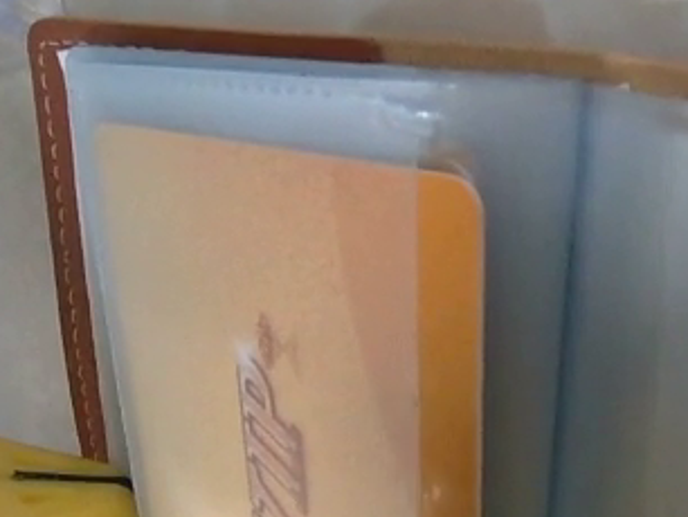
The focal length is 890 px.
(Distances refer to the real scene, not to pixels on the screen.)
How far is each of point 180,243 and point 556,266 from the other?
0.140ft

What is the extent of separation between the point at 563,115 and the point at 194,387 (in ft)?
0.18

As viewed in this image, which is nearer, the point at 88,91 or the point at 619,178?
the point at 619,178

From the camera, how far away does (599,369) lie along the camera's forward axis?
0.08m

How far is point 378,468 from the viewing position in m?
0.09

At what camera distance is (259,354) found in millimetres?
94

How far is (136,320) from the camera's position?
11.0 cm

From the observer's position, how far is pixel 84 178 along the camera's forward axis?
113mm

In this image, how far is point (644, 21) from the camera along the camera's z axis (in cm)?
7.8

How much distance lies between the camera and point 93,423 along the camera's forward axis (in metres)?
0.14

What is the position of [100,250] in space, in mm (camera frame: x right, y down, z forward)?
(-29, -1, 113)

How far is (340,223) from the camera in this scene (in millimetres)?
82

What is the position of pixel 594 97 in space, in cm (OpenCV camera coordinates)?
(2.2, -1.4, 7.7)

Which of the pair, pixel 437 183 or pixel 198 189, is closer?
pixel 437 183

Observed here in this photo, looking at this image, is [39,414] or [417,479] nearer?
[417,479]

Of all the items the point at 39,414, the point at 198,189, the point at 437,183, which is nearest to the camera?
the point at 437,183

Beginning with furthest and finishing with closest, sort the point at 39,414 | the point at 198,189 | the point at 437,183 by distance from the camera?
the point at 39,414 → the point at 198,189 → the point at 437,183

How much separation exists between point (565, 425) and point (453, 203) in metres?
0.03

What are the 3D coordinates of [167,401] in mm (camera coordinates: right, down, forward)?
(-21, 17, 109)

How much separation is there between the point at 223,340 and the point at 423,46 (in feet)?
0.12

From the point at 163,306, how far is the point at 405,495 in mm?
38

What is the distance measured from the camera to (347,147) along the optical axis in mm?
81
